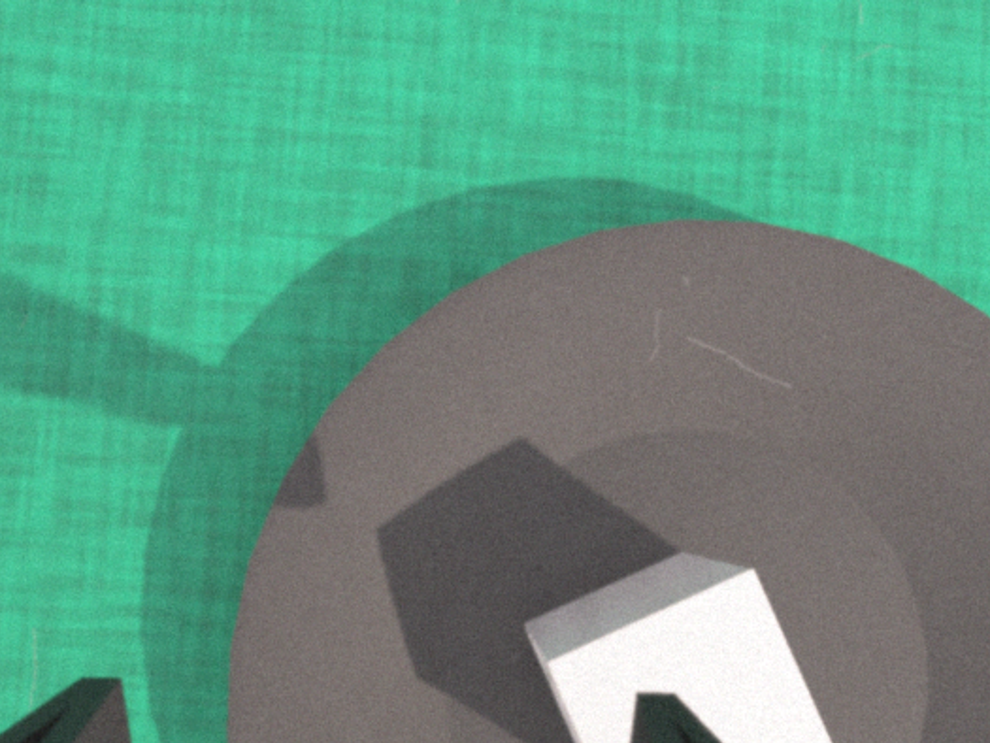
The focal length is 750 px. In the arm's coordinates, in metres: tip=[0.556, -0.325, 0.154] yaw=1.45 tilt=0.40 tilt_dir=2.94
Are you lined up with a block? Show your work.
Block: pixel (694, 655)
Going straight down, the gripper lands at: (403, 637)
Gap right in the image: about 0.049 m
Gap up in the image: about 0.004 m
Image right, in the arm's axes = (cos(yaw), sin(yaw)) = (cos(1.45), sin(1.45)) = (0.121, 0.993)
Image up, in the arm's axes = (-sin(yaw), cos(yaw)) = (-0.993, 0.121)
Move = gap right * image right + gap up * image up = 0.049 * (0.121, 0.993) + 0.004 * (-0.993, 0.121) = (0.002, 0.049) m
Goal = tip + move = (0.556, -0.325) + (0.002, 0.049) = (0.558, -0.276) m
Length of the move = sqrt(0.002^2 + 0.049^2) = 0.049 m
Lined up (within 0.02 m)? 0.049 >= 0.02, so no
